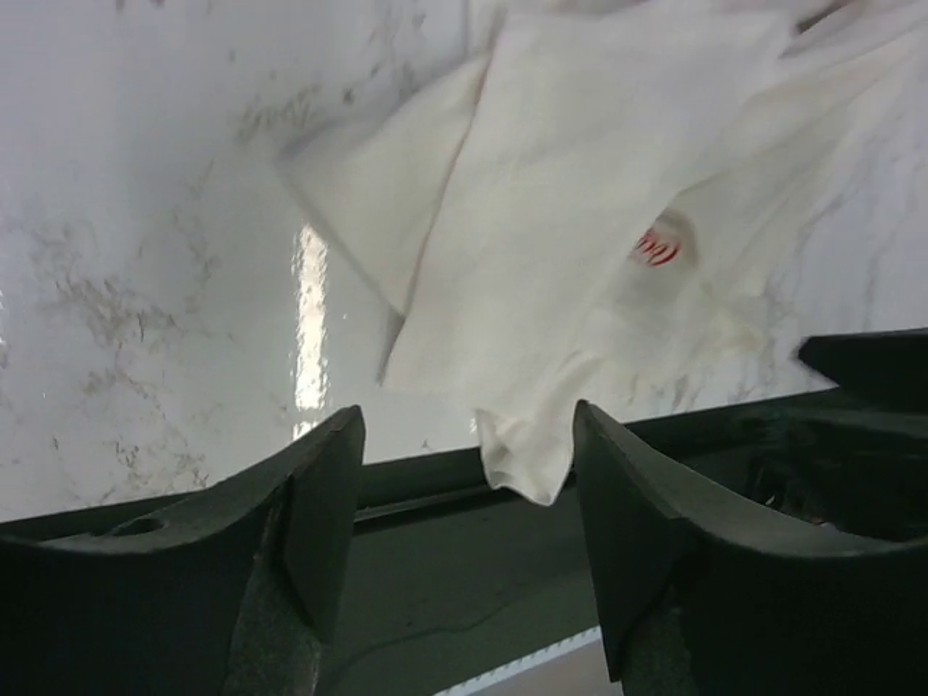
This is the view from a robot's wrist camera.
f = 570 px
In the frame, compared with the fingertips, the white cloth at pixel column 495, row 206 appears higher.
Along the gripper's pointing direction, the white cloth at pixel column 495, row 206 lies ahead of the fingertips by 15.0 cm.
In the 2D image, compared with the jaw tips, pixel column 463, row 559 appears lower.
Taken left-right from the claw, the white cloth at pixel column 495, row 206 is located 1.3 cm right.
